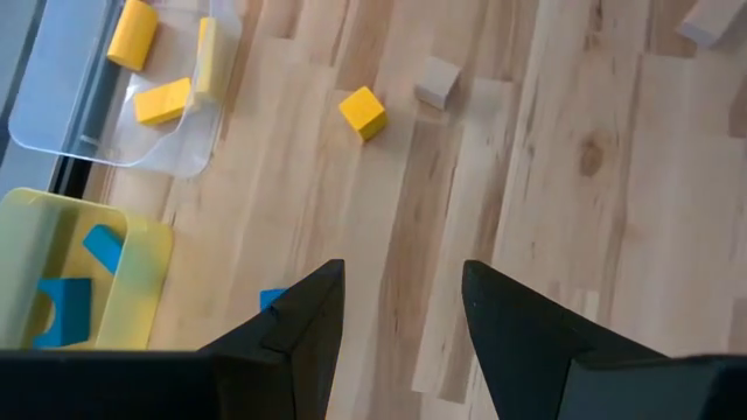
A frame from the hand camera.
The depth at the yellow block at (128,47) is 36.8cm.
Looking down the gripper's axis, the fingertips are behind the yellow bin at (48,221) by 23.1cm.
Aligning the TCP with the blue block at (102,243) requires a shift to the left.
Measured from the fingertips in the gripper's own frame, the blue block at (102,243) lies 26.8cm left, 9.1cm down and 22.3cm forward.
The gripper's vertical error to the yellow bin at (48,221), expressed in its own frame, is 7.2cm down.
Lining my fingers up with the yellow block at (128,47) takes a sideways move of 25.4cm left.
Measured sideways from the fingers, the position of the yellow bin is 32.0cm left.
